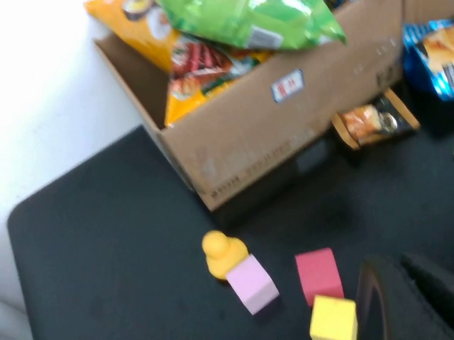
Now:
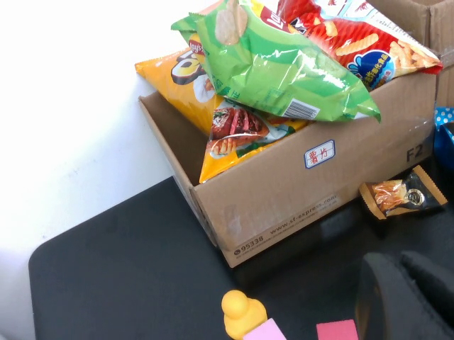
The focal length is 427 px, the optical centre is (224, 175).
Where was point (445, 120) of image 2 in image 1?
[414, 39]
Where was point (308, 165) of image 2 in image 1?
[277, 98]
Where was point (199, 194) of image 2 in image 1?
[167, 138]
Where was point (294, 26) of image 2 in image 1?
out of view
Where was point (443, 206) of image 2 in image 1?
[416, 130]
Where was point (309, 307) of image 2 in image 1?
[288, 240]
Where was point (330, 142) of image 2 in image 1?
[298, 72]
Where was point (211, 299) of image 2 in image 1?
[191, 242]
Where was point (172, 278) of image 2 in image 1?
[151, 225]
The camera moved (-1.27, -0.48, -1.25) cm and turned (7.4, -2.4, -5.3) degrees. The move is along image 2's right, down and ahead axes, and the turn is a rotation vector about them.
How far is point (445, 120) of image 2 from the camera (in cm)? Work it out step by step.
Same point in image 1: (414, 39)
Lens distortion: small
Corrected for the turn = (414, 39) rotated by (-7.4, 2.4, 5.3) degrees = (439, 114)
Shift in x = 439 − 445 = -6 px, too small to triangulate
Depth ≈ 56.1 cm
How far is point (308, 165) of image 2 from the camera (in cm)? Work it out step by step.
Same point in image 1: (277, 98)
Lens distortion: small
Corrected for the turn = (277, 98) rotated by (-7.4, 2.4, 5.3) degrees = (299, 160)
Shift in x = 299 − 308 = -9 px, too small to triangulate
Depth ≈ 47.0 cm
